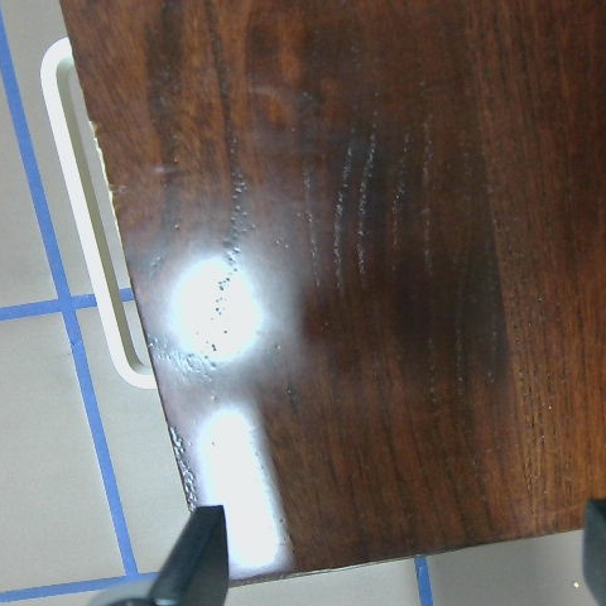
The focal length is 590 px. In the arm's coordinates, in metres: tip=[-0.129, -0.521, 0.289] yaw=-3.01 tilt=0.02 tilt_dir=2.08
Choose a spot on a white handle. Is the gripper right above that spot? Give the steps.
White handle: at (58, 63)
Where the gripper would land: (384, 412)
Gap right in the picture ≈ -0.143 m
Gap up in the picture ≈ 0.155 m
Picture right, in the arm's axes = (cos(yaw), sin(yaw)) = (cos(-3.01), sin(-3.01)) = (-0.991, -0.131)
Picture up, in the arm's axes = (-sin(yaw), cos(yaw)) = (0.131, -0.991)
Move = gap right × picture right + gap up × picture up = -0.143 × (-0.991, -0.131) + 0.155 × (0.131, -0.991) = (0.162, -0.135) m
Target = tip + move = (-0.129, -0.521) + (0.162, -0.135) = (0.033, -0.656) m
Distance to move = √(0.162² + (-0.135)²) = 0.211 m
Lined up (within 0.02 m)? 0.211 ≥ 0.02, so no
